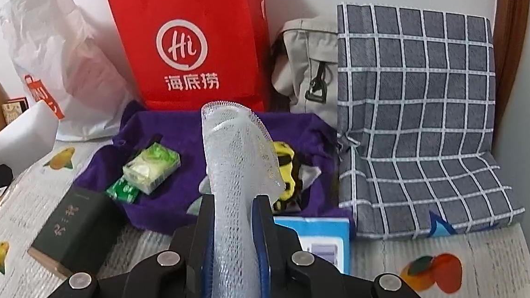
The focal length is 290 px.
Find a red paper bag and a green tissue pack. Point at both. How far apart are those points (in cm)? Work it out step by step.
Red paper bag: pixel (191, 37), depth ~ 41.2 cm
Green tissue pack: pixel (152, 167), depth ~ 39.6 cm
Gap across the image ~ 20.0 cm
Depth gap = 41.2 - 39.6 = 1.6 cm
Distance = sqrt(gap across the image**2 + depth gap**2) = sqrt(20.0**2 + 1.6**2) = 20.1 cm
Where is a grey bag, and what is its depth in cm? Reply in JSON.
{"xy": [305, 65], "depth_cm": 42.3}
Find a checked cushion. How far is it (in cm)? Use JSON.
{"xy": [419, 111], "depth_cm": 33.4}
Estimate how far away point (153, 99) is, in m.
0.511
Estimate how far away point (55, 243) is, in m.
0.273
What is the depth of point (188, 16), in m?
0.393
